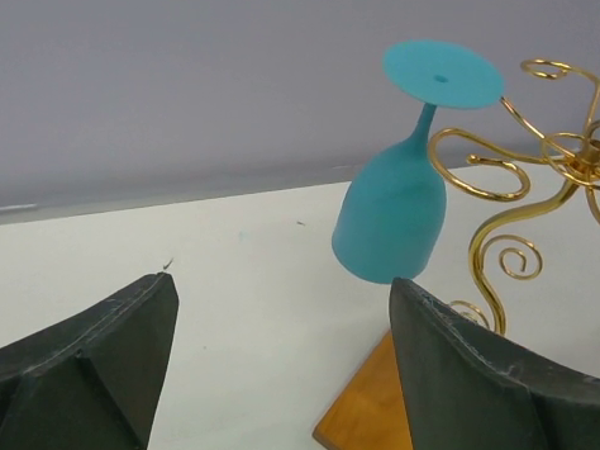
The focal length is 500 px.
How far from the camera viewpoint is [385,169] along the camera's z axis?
1.168 feet

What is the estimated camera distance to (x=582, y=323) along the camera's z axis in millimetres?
626

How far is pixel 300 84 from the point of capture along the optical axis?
65.4 centimetres

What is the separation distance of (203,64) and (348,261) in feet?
1.080

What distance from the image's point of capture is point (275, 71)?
0.627m

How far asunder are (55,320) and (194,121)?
293 mm

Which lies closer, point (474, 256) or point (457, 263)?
point (474, 256)

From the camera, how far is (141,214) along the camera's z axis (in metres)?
0.653

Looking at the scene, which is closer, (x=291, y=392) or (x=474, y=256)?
(x=474, y=256)

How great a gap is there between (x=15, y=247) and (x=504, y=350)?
2.044ft

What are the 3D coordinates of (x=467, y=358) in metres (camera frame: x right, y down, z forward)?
(0.029, 0.023, 0.086)

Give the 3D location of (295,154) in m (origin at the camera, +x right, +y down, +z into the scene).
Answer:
(-0.007, -0.106, 0.744)

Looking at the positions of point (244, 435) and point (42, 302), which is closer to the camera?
point (244, 435)

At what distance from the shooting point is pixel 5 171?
23.93 inches

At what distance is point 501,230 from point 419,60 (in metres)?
0.486

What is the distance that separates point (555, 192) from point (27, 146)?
0.787m

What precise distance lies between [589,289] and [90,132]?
68.7 cm

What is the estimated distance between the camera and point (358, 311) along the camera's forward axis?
0.591 meters

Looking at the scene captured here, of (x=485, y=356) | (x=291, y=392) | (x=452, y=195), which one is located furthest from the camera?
(x=452, y=195)

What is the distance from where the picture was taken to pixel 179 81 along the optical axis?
595mm

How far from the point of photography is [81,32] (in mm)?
516

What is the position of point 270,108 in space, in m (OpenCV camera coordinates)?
(-0.040, -0.156, 0.667)

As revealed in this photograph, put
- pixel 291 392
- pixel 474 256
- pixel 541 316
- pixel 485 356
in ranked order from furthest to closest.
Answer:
pixel 541 316
pixel 291 392
pixel 474 256
pixel 485 356
